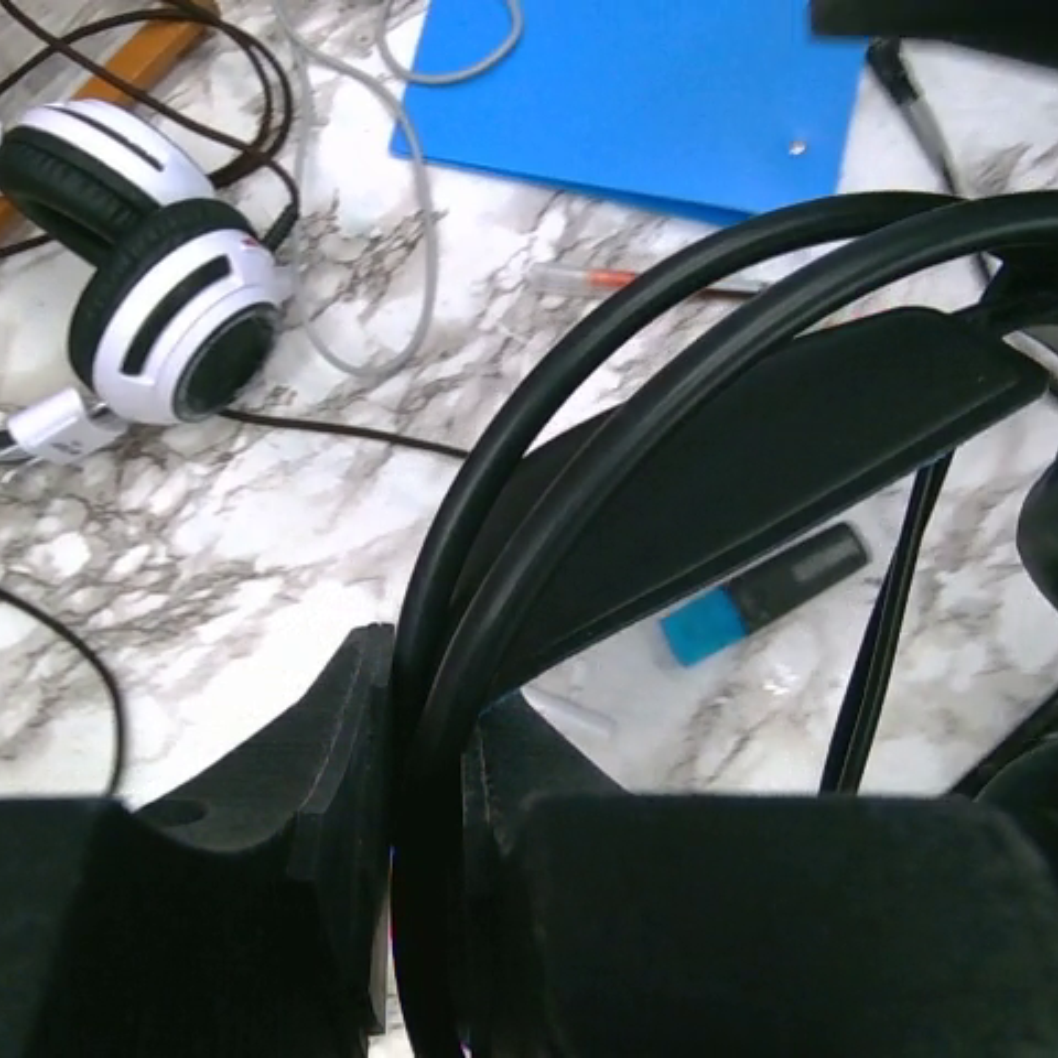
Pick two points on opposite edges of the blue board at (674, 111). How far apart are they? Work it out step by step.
Physical size ≈ 22.6 cm
Endpoints: (408, 111), (851, 111)
Size in the image = 851 - 408 = 443 px
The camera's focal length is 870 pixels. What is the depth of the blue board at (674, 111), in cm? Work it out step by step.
Depth = focal length · physical size / size in the image = 870 · 22.6 / 443 = 44.4 cm
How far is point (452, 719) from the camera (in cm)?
9.8
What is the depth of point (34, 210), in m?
0.385
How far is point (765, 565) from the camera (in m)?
0.408
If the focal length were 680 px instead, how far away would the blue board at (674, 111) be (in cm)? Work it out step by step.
Depth = focal length · physical size / size in the image = 680 · 22.6 / 443 = 34.7 cm
